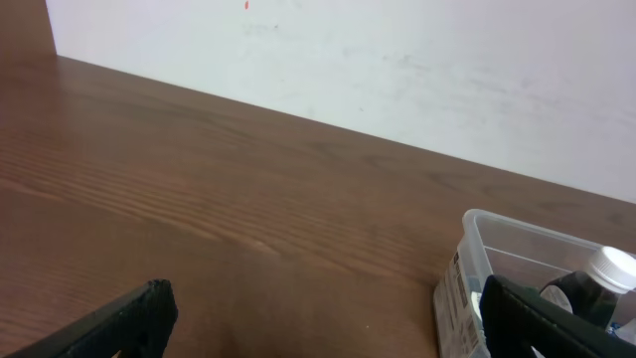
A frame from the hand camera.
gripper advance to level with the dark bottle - 11.2 cm
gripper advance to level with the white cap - 11.1 cm
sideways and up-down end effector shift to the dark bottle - right: 20.6 cm, down: 11.4 cm
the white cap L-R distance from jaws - right: 21.3 cm
